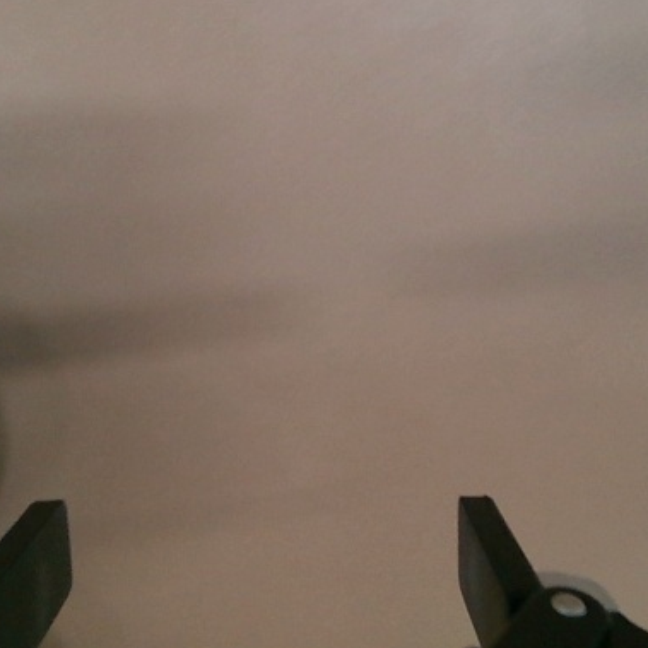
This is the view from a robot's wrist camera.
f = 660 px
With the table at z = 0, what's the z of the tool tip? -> ~210 millimeters
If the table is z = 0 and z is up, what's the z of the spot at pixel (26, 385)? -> ~0 millimeters
